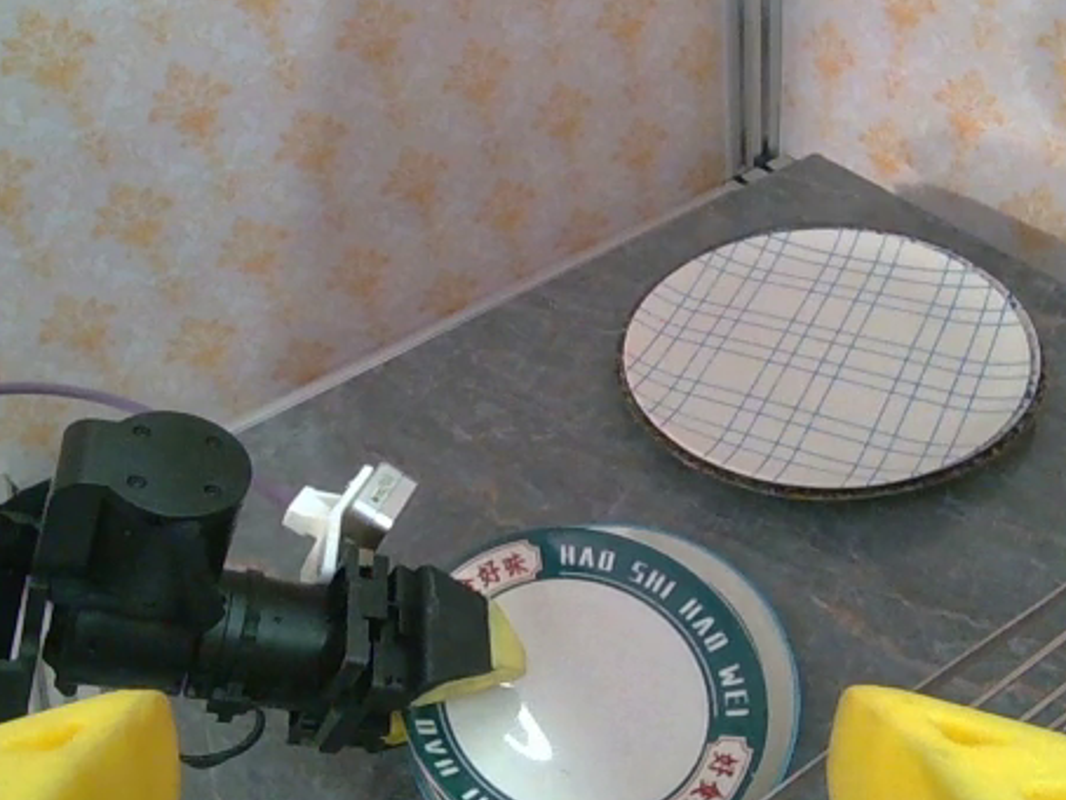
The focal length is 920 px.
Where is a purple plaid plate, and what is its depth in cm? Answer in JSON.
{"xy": [832, 360], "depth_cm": 60.4}
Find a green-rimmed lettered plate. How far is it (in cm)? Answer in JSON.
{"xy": [644, 688], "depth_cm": 46.3}
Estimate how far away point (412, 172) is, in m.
0.749
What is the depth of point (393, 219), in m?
0.767
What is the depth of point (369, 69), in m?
0.685
